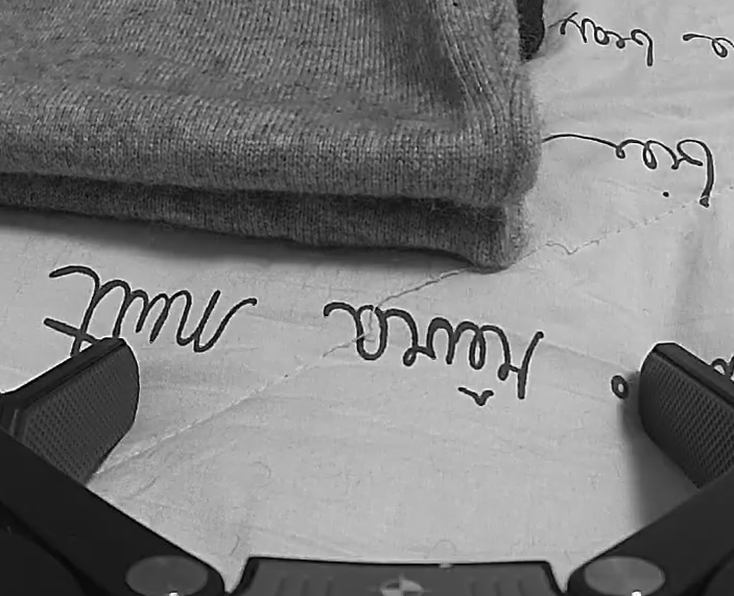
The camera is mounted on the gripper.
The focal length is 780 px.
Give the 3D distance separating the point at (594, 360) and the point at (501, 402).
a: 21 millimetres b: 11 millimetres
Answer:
a: 21 millimetres
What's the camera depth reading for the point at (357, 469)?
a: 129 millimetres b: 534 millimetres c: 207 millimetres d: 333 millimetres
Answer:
a: 129 millimetres
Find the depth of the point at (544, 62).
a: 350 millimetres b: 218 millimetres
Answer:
b: 218 millimetres
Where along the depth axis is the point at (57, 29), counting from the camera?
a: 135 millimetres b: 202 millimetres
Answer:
b: 202 millimetres
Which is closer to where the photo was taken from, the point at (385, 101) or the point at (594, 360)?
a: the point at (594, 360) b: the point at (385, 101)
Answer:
a: the point at (594, 360)
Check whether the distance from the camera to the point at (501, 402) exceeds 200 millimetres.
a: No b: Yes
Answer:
a: No
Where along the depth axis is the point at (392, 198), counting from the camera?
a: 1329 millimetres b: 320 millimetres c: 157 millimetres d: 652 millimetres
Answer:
c: 157 millimetres
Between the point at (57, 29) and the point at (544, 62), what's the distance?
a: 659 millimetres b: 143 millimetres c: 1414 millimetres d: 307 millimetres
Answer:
b: 143 millimetres
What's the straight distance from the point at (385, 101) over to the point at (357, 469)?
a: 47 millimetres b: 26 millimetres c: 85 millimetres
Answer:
c: 85 millimetres
